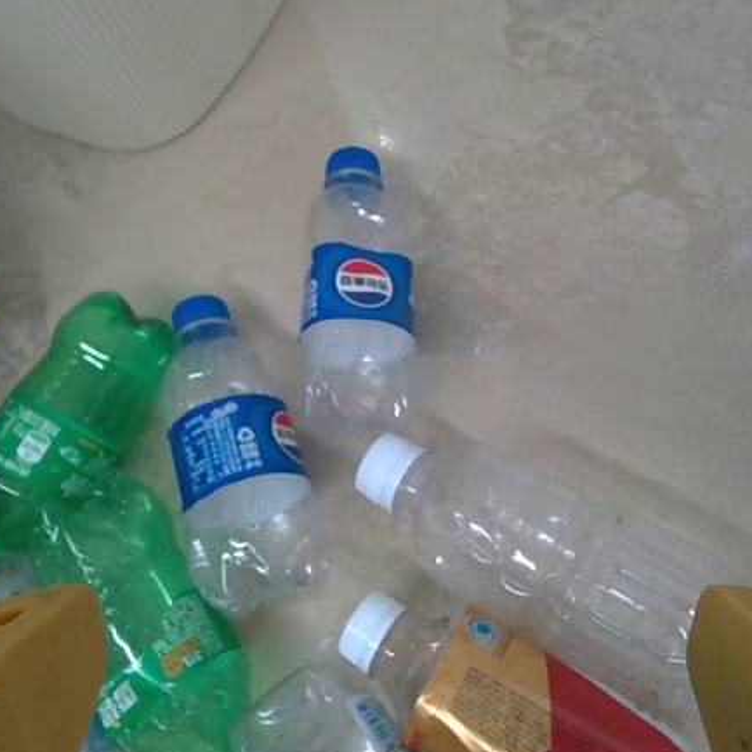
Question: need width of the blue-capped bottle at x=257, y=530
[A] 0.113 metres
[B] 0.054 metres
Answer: B

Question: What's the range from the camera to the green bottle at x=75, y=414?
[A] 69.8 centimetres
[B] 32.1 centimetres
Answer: B

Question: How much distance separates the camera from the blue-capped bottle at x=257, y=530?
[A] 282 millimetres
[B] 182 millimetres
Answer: A

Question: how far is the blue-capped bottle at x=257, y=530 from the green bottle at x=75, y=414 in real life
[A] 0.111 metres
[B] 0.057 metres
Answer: A

